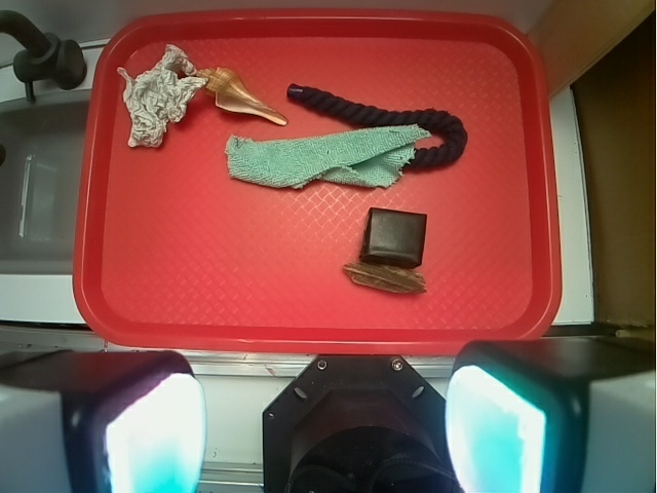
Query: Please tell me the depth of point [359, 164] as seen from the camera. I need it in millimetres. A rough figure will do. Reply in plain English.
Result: The depth of point [359, 164] is 304mm.
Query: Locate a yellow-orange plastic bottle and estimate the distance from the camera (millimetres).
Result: I can't spot any yellow-orange plastic bottle.
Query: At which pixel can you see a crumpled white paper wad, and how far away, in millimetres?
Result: [155, 96], 307mm
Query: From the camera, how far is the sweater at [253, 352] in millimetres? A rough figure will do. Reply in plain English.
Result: I'd need a view that shows the sweater, and this one doesn't.
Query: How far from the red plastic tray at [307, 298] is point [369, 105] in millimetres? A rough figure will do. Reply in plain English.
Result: Point [369, 105] and the red plastic tray at [307, 298] sit about 189mm from each other.
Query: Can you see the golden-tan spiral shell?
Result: Yes.
